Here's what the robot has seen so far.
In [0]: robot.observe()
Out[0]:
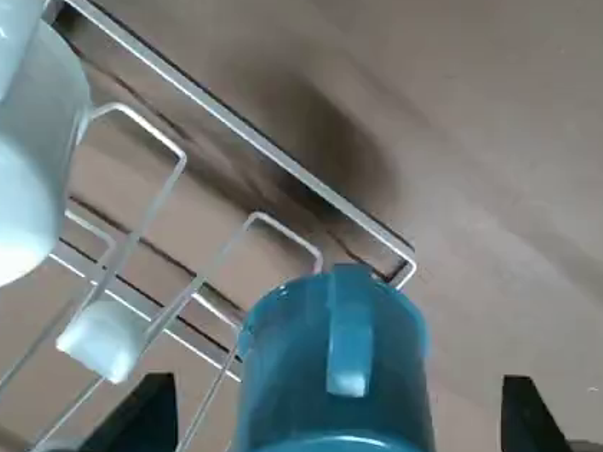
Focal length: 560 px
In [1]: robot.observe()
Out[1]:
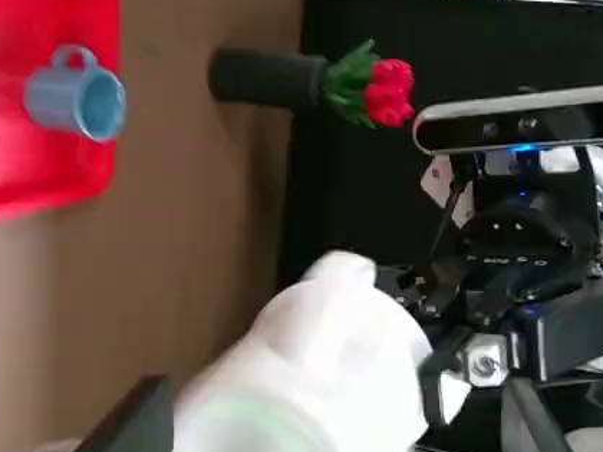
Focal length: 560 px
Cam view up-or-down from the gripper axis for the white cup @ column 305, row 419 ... Down
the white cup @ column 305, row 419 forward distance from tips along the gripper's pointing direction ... 2.0 cm
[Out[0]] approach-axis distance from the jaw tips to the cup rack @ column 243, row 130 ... 15.2 cm
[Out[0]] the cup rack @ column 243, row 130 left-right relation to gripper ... Left
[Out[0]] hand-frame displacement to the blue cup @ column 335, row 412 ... 0.2 cm left, 0.9 cm down and 0.2 cm forward
